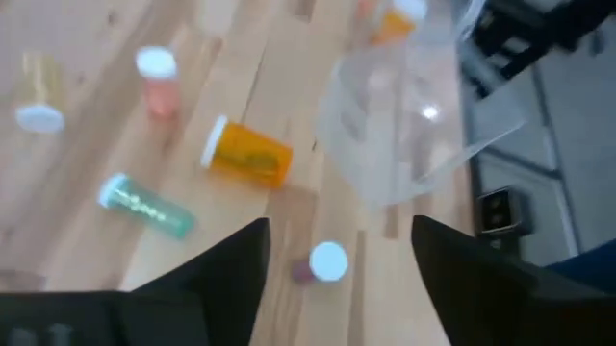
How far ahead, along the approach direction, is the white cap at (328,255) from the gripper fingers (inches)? 3.4
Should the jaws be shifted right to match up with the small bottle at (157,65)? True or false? false
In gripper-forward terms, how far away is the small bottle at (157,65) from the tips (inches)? 5.7
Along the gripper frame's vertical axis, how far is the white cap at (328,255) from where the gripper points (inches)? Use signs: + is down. 2.7
